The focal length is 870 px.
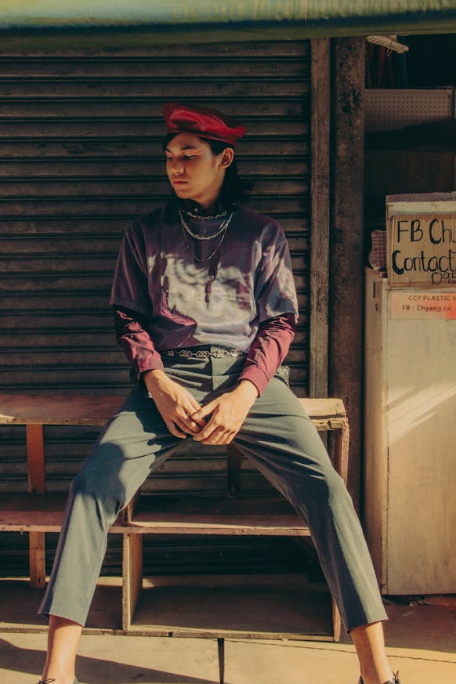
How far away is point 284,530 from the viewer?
3.55m

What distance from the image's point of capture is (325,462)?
3.27 metres

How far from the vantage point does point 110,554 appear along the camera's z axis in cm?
445

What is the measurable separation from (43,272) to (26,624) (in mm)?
1681

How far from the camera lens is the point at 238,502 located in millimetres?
4024

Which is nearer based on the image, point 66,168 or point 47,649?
point 47,649

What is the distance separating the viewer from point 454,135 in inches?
171

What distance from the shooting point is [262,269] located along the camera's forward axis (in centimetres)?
365

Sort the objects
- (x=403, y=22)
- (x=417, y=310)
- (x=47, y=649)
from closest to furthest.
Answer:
(x=403, y=22), (x=47, y=649), (x=417, y=310)

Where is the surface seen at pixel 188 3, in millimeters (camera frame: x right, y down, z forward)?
(-122, -1045, 2691)

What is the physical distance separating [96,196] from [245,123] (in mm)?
816

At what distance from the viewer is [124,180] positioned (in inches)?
168

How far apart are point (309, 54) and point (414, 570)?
8.24ft

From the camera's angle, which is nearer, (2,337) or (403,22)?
(403,22)

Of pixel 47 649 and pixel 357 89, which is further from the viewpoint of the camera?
pixel 357 89

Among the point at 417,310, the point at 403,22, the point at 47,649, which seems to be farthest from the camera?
the point at 417,310

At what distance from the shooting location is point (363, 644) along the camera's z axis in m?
3.02

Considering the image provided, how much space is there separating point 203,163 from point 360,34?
99cm

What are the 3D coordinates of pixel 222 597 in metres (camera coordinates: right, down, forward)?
(-0.03, 1.21, 4.09)

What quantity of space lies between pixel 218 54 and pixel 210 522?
224 cm

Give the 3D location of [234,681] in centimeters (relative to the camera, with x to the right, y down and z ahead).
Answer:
(3, 132, 336)

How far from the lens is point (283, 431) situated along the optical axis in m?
3.37

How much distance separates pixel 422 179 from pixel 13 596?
2840 millimetres
